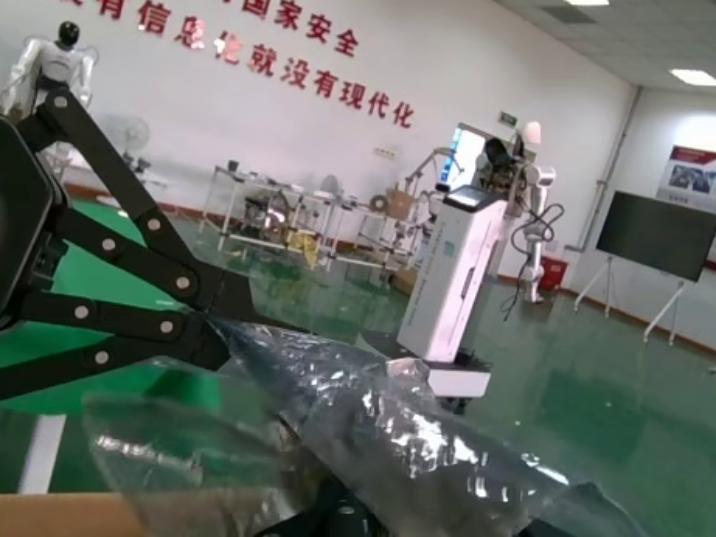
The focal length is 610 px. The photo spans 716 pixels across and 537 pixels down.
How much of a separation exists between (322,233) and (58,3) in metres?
2.873

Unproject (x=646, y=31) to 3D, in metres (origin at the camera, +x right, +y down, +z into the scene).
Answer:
(2.862, -2.349, 5.800)

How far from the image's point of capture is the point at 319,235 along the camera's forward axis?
577.6 centimetres

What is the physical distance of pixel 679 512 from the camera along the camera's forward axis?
2806 millimetres

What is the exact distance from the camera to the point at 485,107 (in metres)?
6.538

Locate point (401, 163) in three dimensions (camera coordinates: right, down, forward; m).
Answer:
(0.456, -1.097, 6.316)

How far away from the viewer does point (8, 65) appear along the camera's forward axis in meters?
4.737

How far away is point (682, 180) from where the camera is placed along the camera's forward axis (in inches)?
267.21

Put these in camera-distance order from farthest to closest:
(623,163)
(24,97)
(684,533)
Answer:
1. (623,163)
2. (24,97)
3. (684,533)

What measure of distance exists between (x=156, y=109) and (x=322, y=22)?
1724 millimetres

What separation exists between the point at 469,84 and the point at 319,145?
1.812 m

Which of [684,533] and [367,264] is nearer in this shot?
[684,533]

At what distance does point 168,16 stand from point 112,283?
4.937 metres

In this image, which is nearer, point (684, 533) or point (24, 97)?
point (684, 533)

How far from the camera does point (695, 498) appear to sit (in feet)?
9.832

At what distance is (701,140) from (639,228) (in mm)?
1281

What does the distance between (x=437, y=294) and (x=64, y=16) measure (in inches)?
154.31

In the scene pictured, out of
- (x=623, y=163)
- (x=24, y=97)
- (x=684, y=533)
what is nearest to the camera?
(x=684, y=533)

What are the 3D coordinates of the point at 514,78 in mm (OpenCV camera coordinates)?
(1740, -2114, 6608)

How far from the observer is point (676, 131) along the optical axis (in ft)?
22.594

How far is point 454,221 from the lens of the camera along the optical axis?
9.566ft

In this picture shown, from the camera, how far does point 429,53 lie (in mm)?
6149
